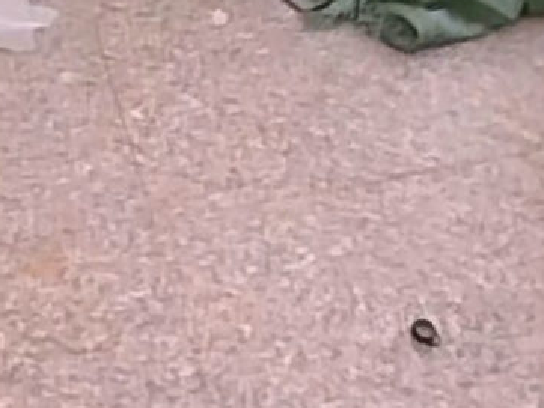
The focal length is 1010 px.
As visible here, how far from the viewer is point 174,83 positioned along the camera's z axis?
53.53 inches

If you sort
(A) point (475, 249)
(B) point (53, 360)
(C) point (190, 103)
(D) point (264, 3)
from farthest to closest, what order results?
(D) point (264, 3), (C) point (190, 103), (A) point (475, 249), (B) point (53, 360)

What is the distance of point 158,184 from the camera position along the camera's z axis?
48.22 inches

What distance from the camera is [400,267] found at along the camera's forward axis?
1159mm

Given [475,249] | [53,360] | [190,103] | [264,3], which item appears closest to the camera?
[53,360]

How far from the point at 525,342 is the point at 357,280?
0.190m

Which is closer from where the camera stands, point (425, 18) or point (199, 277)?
point (199, 277)

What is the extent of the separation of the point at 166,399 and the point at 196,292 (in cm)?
13.8

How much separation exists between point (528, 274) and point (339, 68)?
1.336ft

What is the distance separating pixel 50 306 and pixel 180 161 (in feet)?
0.867

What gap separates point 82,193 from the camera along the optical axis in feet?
3.964

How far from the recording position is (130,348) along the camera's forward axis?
1.061 meters

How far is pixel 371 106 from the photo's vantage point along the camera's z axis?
135.2cm

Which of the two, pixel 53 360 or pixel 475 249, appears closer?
pixel 53 360

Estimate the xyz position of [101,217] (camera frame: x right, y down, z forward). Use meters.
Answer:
(-0.201, 0.016, 1.182)

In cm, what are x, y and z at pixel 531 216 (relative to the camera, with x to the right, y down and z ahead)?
(31.3, 1.4, 123.3)

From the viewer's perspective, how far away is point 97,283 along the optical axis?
111.2 centimetres

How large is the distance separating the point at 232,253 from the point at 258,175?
13.1 centimetres

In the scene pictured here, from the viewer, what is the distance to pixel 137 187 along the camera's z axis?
1.219 metres

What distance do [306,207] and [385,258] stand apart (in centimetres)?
11.7

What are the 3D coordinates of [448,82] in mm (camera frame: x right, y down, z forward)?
(246, -171, 1407)

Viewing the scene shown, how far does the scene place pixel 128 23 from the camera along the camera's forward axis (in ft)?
4.753

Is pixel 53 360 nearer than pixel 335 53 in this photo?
Yes
